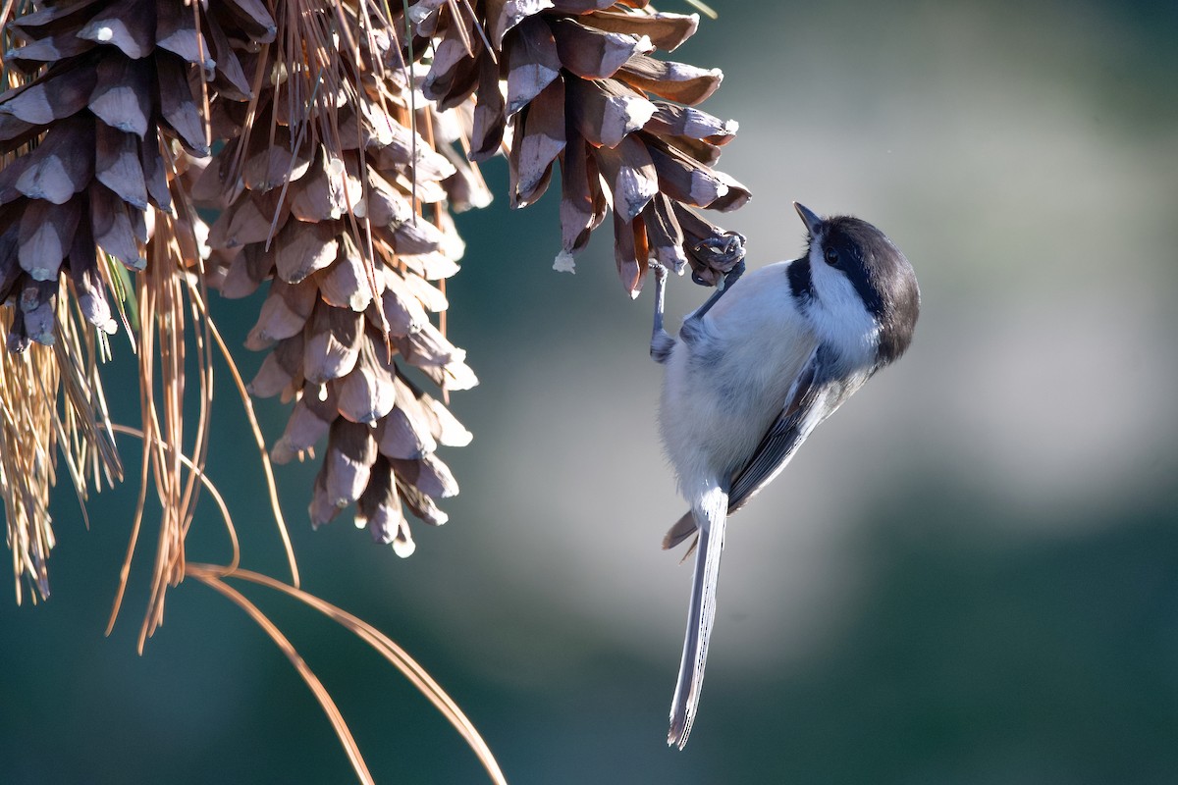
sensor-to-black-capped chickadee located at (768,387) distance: 14.1 inches
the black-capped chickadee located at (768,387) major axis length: 4.8 inches
